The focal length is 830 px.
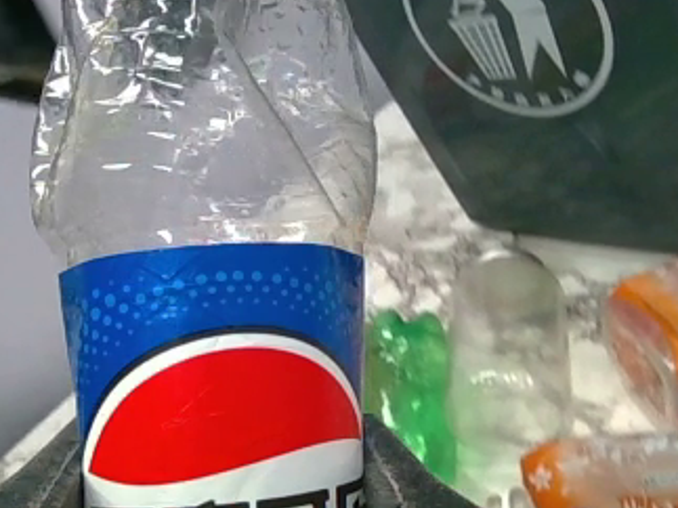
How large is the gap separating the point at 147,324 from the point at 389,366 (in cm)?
41.7

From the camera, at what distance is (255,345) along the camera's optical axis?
10.6 centimetres

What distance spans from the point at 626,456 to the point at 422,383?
0.506ft

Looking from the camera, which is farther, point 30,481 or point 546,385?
point 546,385

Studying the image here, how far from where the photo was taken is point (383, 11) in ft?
1.736

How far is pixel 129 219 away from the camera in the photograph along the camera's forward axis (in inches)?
4.32

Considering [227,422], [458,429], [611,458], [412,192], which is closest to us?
[227,422]

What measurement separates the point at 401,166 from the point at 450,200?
0.333 feet

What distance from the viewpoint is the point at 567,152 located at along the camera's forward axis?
52.9 centimetres

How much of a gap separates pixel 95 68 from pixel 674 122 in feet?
1.334

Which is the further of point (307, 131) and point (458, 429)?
point (458, 429)

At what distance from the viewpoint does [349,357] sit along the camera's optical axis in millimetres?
118

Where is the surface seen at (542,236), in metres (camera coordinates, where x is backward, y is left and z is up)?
(-0.625, -0.150, 0.012)

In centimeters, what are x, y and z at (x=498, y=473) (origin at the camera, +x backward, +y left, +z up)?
(-48.5, -9.4, -13.0)

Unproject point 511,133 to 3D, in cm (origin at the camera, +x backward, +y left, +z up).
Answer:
(-54.6, -10.9, 7.6)

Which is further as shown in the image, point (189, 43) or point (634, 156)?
point (634, 156)

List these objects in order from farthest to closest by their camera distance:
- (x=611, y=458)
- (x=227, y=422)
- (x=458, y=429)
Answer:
(x=458, y=429) → (x=611, y=458) → (x=227, y=422)

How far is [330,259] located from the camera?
116 mm

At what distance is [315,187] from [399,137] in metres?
0.759

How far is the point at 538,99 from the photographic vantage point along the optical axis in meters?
0.506

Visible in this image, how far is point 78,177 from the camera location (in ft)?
0.372

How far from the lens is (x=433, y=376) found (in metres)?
0.508

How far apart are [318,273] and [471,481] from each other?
0.406 meters
